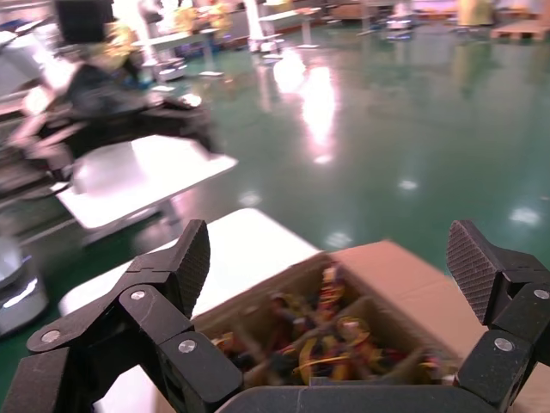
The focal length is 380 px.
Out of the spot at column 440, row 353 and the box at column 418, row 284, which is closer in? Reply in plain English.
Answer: Looking at the spot at column 440, row 353 and the box at column 418, row 284, what sits nearer the lens is the spot at column 440, row 353.
